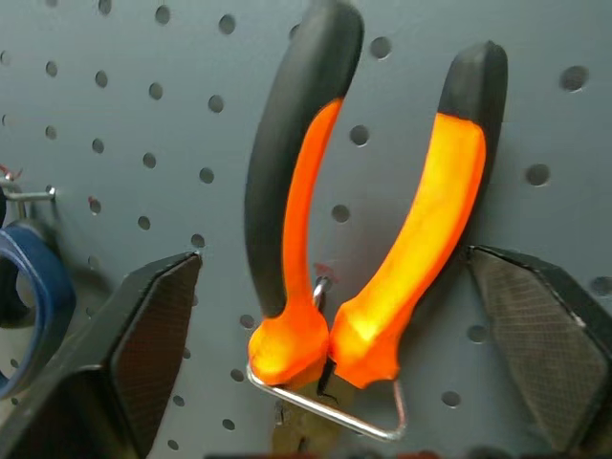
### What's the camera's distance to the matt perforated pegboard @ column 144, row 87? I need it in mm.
Depth: 145 mm.

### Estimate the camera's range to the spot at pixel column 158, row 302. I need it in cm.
Approximately 7.6 cm.

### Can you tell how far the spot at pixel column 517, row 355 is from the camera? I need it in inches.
It's 3.2 in away.

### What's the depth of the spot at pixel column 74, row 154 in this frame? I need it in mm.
162 mm or so.

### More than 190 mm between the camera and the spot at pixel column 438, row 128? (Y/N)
N

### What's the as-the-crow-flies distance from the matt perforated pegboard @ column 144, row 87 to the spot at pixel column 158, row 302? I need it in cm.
Around 10.3 cm.

